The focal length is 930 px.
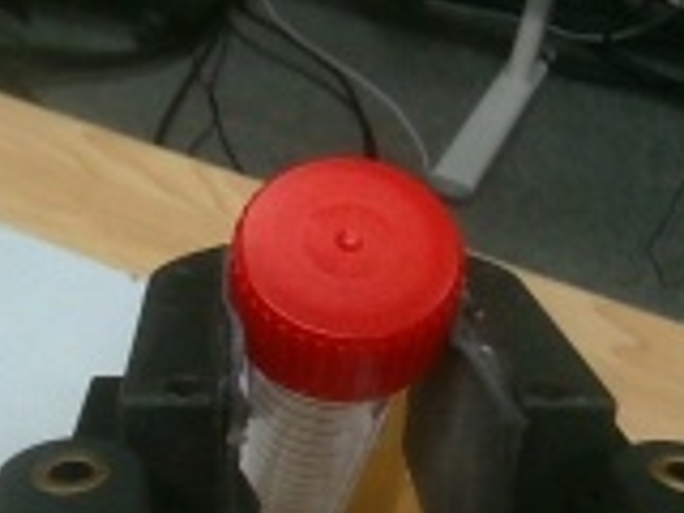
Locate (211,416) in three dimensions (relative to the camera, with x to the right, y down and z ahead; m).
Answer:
(-0.010, 0.012, 0.071)

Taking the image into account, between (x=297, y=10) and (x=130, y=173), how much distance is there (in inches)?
58.79

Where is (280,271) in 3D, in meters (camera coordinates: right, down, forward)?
(-0.006, 0.001, 0.081)

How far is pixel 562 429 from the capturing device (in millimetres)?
74

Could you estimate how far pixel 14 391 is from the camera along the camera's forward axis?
0.910 feet

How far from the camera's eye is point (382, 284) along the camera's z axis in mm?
82

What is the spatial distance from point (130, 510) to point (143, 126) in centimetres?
147.7

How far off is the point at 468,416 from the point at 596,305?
0.302m

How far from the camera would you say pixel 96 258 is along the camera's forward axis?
0.356 m

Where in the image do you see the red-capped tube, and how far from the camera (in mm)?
(322, 412), 89 mm

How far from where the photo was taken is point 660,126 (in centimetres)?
163.1

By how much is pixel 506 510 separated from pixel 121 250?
305 millimetres

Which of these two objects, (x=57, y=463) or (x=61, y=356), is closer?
(x=57, y=463)

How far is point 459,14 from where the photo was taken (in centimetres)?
188.2

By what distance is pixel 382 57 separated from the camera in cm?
173.1

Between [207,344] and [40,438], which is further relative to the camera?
[40,438]

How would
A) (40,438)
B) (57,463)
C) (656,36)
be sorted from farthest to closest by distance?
(656,36) → (40,438) → (57,463)

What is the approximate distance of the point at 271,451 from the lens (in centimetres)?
9.7
